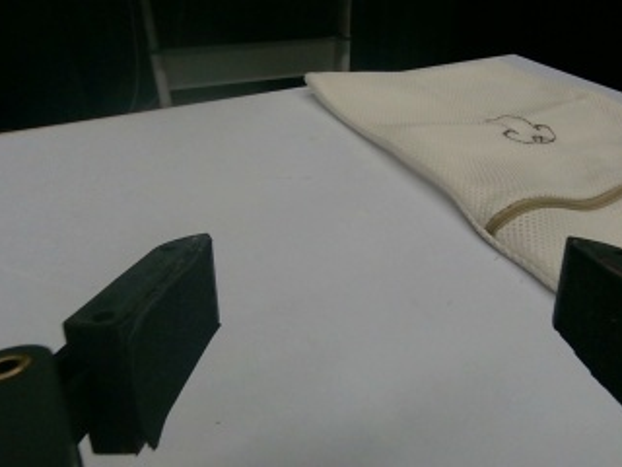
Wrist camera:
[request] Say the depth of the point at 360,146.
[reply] 14.6 in
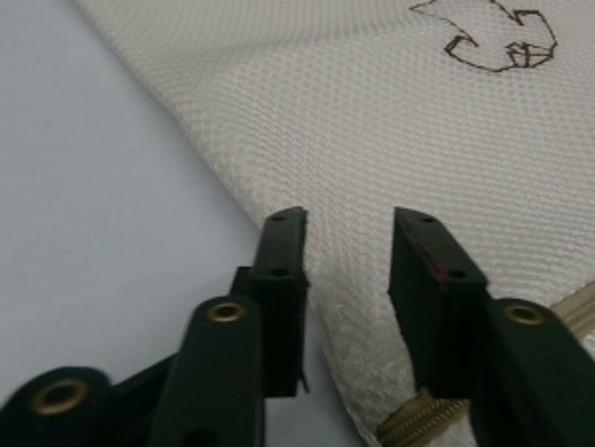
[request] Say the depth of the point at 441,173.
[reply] 6.1 in
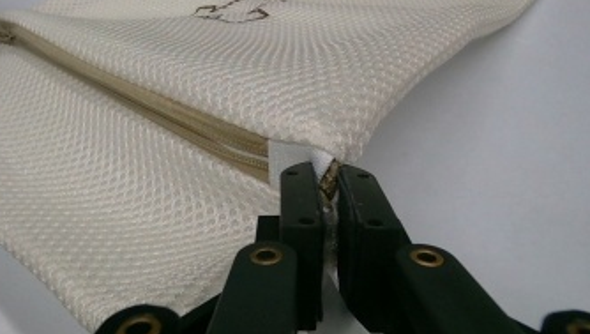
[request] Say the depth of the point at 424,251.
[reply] 2.7 in
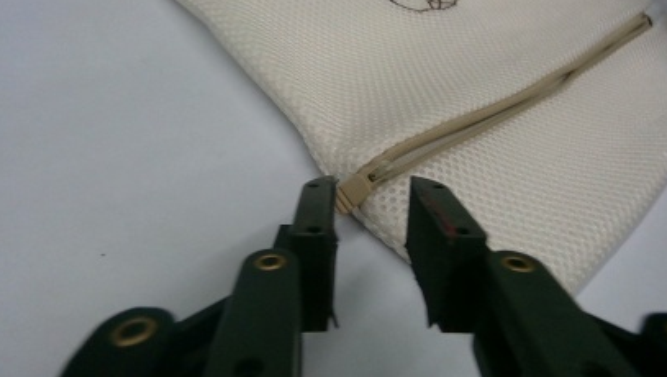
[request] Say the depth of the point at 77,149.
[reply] 5.6 in
